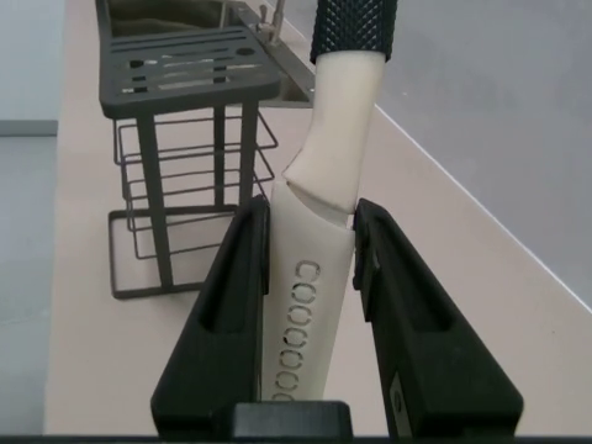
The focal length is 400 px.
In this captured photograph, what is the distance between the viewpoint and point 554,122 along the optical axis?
476mm

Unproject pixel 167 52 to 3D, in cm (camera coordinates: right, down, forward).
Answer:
(-9.3, -12.2, 28.5)

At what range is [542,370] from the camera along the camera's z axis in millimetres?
368

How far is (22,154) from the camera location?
142.4 centimetres

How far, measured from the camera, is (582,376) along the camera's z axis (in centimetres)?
36.9

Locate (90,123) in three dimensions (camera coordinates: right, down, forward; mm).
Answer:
(-297, -141, 566)

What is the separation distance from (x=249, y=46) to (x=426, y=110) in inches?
18.19

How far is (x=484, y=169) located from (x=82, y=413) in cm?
56.0

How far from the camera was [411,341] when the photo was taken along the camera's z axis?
2.99 inches

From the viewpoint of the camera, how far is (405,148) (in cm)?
62.0

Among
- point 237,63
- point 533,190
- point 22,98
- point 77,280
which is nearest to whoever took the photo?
point 237,63

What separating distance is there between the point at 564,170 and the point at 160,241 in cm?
45.3

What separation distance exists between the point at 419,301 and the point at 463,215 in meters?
0.471

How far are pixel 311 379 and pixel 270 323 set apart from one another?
28 millimetres

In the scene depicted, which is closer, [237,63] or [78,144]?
[237,63]

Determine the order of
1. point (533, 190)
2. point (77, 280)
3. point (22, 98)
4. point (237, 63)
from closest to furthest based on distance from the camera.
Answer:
point (237, 63), point (77, 280), point (533, 190), point (22, 98)

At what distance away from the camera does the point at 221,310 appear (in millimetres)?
84

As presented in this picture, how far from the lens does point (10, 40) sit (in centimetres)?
121.2

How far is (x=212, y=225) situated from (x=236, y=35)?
20.6cm

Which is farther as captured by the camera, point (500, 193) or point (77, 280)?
point (500, 193)

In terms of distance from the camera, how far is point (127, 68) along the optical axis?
270 mm

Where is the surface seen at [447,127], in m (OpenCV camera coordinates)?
(0.239, -0.149, 0.640)

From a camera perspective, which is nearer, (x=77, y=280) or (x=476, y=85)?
(x=77, y=280)
